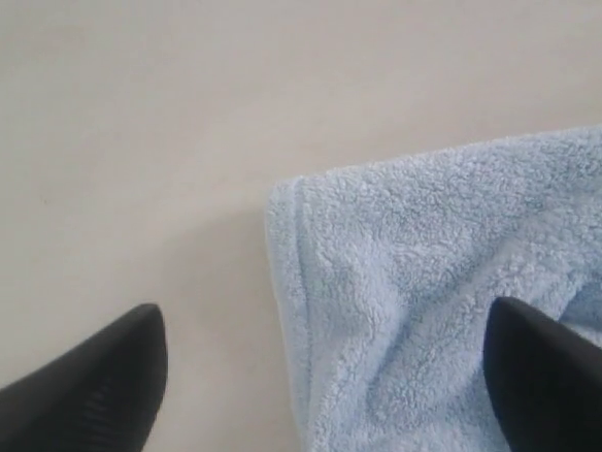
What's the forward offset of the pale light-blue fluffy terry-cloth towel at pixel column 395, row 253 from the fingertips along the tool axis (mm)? 112 millimeters
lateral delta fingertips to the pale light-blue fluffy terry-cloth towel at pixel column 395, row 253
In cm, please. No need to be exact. right: 3 centimeters
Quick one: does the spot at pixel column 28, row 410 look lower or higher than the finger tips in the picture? lower
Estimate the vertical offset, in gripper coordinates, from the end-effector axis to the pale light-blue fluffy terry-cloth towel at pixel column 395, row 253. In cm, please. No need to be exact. down: 2 centimeters
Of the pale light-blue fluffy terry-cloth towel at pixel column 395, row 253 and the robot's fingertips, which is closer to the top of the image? the pale light-blue fluffy terry-cloth towel at pixel column 395, row 253
